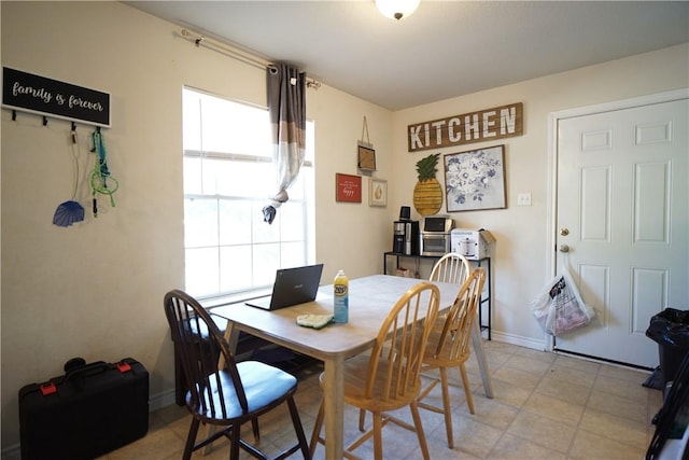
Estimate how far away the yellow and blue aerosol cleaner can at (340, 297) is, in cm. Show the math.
Opposite edges: (340, 270), (340, 324)
Physical span ~ 23.6 cm
Apparent span = 324 - 270 = 54 px
Focal length ~ 340 px
Distance = focal length * physical span / apparent span = 340 * 23.6 / 54 = 148.6 cm
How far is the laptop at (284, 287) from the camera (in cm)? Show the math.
Opposite edges: (245, 302), (318, 288)
Physical span ~ 38.0 cm
Apparent span = sqrt((318 - 245)**2 + (302 - 288)**2) = 74 px
Distance = focal length * physical span / apparent span = 340 * 38.0 / 74 = 174.6 cm
